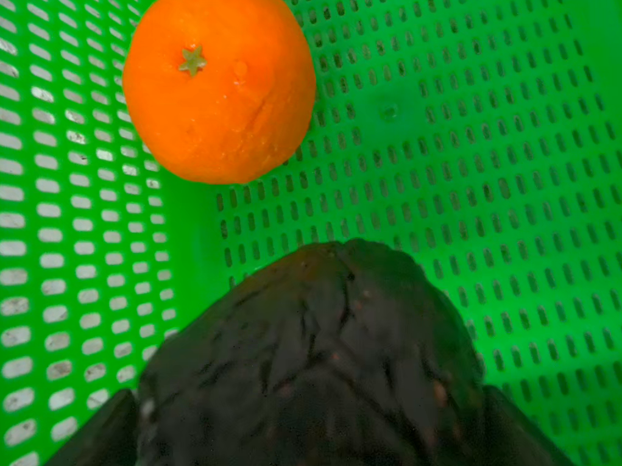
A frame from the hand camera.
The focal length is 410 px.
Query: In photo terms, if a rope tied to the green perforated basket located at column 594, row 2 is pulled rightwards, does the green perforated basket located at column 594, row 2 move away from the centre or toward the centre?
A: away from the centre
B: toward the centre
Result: A
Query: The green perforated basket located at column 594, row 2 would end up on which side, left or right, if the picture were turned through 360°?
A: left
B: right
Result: B
